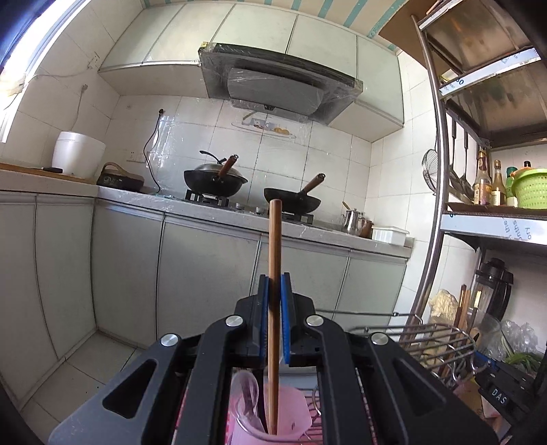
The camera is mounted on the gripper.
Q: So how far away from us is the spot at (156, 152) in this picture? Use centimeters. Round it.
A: 123
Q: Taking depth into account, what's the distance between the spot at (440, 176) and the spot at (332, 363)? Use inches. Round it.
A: 23
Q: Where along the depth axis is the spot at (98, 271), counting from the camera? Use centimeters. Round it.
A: 70
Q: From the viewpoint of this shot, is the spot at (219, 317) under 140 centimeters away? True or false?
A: True.
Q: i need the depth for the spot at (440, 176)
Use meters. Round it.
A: 0.41
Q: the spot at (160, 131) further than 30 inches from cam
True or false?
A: True.
